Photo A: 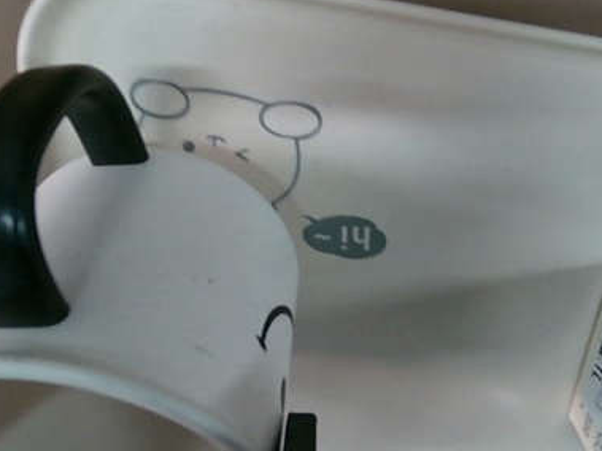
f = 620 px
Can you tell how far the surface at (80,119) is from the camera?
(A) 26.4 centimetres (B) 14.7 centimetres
(B) 14.7 centimetres
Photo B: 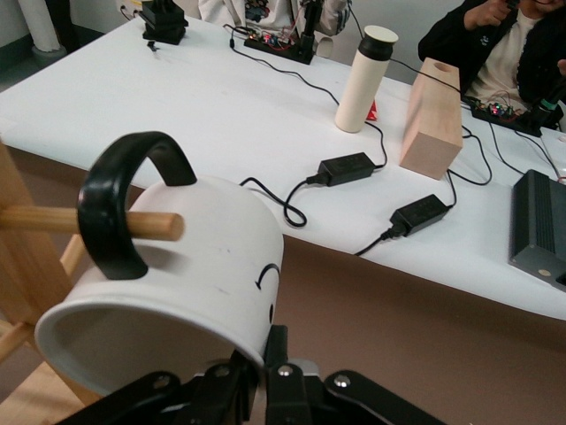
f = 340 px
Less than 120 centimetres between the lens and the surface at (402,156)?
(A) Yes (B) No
(A) Yes
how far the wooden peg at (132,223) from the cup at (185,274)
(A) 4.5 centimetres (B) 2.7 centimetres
(B) 2.7 centimetres
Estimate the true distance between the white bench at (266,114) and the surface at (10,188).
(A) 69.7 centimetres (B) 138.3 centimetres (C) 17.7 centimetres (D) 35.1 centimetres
(A) 69.7 centimetres
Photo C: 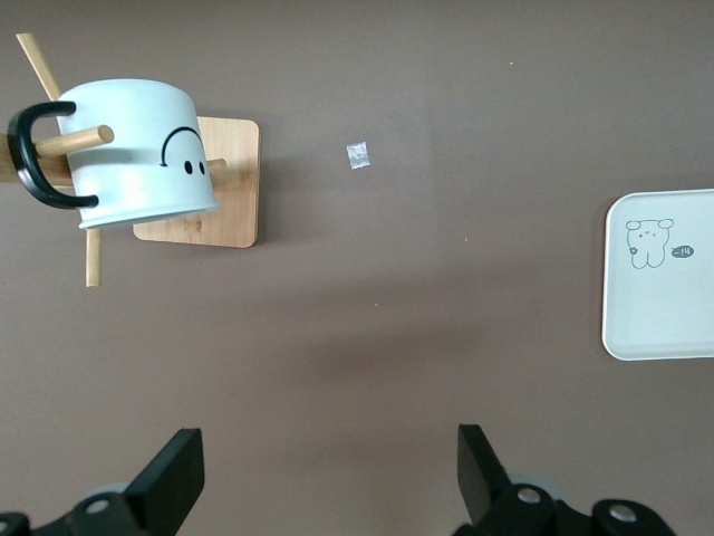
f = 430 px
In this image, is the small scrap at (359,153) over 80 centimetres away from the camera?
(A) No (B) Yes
(A) No
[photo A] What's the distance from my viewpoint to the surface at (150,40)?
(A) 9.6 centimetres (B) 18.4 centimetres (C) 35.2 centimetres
(B) 18.4 centimetres
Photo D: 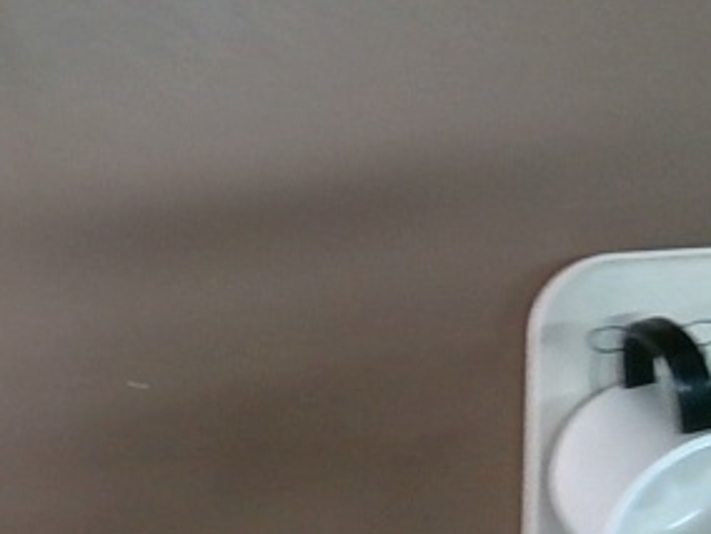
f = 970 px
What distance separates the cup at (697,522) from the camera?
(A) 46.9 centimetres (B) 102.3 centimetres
(A) 46.9 centimetres
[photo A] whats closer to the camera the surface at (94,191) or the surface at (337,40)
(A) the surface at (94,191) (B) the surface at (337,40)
(A) the surface at (94,191)
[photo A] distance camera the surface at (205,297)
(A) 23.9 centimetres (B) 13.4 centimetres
(B) 13.4 centimetres
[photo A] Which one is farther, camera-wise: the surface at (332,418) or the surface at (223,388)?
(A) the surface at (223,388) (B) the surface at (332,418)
(B) the surface at (332,418)
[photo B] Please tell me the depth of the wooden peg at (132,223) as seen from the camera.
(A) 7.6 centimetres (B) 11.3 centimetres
(B) 11.3 centimetres
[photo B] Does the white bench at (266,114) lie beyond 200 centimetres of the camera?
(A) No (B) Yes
(A) No
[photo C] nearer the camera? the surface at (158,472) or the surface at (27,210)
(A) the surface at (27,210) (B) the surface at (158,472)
(B) the surface at (158,472)
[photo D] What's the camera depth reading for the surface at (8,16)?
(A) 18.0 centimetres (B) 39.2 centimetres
(B) 39.2 centimetres
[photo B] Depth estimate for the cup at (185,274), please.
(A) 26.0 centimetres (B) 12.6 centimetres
(B) 12.6 centimetres
